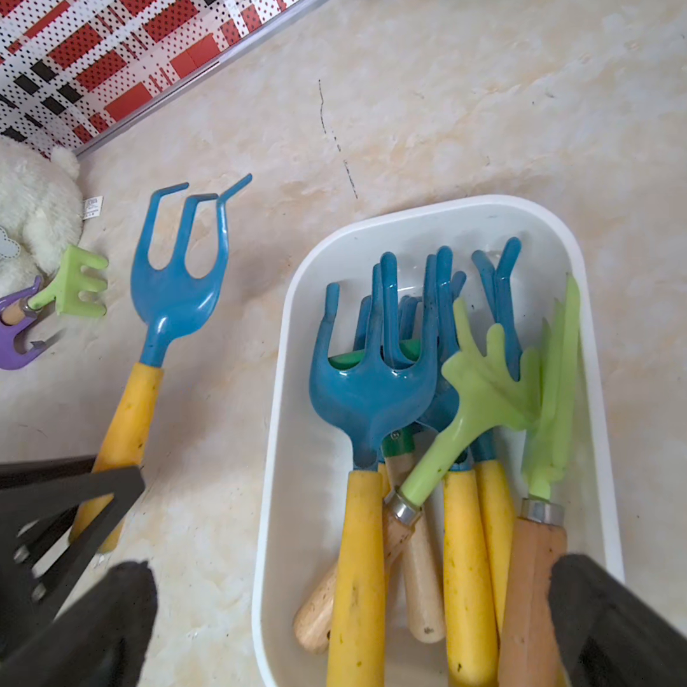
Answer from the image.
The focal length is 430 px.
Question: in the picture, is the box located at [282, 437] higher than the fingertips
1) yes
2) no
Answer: 1

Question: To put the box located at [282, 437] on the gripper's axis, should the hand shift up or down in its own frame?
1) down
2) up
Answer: 1

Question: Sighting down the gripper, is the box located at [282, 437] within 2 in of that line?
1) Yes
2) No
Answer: 2

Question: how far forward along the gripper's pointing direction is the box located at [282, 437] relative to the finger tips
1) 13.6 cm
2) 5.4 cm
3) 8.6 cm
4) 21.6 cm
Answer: 1

